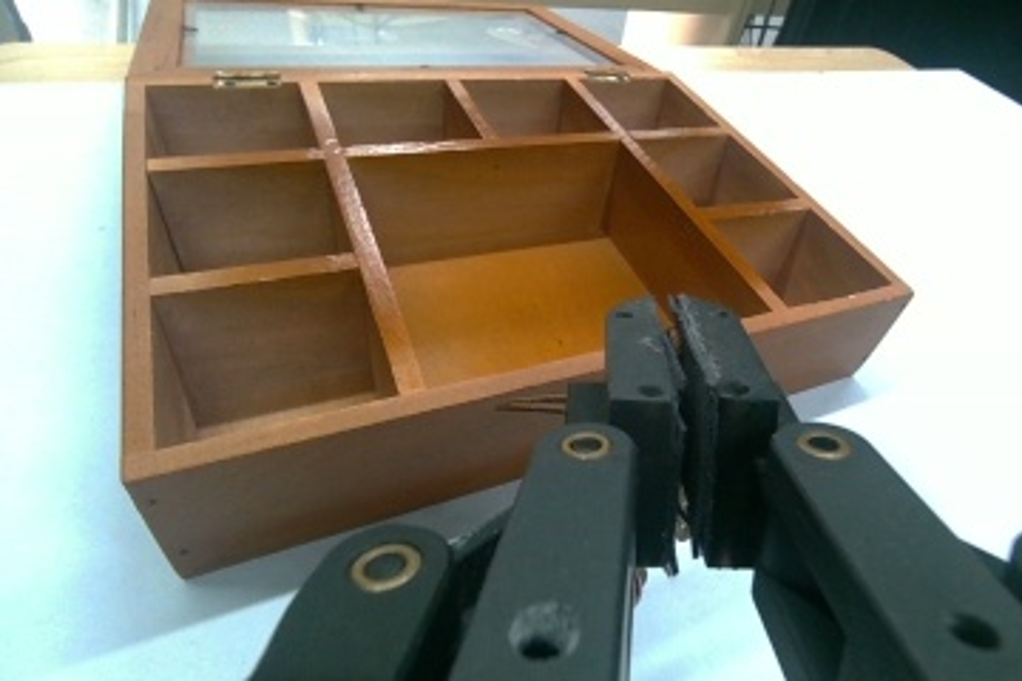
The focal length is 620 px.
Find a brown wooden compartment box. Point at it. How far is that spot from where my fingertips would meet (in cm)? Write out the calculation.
Where the fingertips would meet: at (657, 351), depth: about 11.2 cm
Brown wooden compartment box: at (398, 222), depth: about 25.9 cm
Ahead = object depth - fingertip depth = 25.9 - 11.2 = 14.7 cm
Right of the fingertips: about -9.5 cm
Down from the fingertips: about -5.2 cm
Straight-line distance = sqrt(ahead^2 + right^2 + down^2) = sqrt(14.7^2 + (-9.5)^2 + (-5.2)^2) = 18.3 cm
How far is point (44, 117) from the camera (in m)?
0.302
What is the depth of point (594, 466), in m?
0.069
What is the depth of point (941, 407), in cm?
27.2
